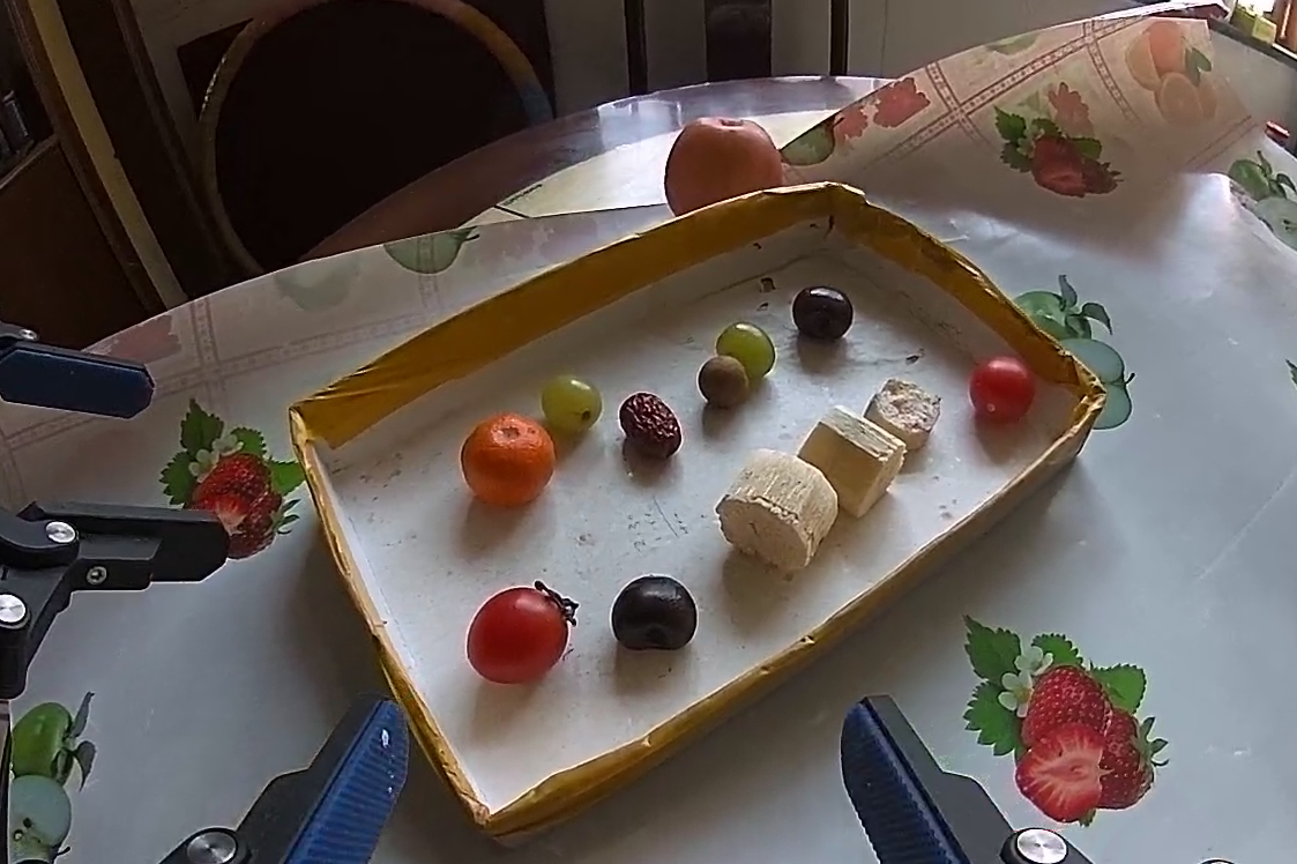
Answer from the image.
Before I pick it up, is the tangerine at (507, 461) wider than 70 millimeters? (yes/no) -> No.
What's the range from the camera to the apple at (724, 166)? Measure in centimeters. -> 35.9 centimeters.
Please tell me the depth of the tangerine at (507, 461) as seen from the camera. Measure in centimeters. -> 25.9 centimeters.
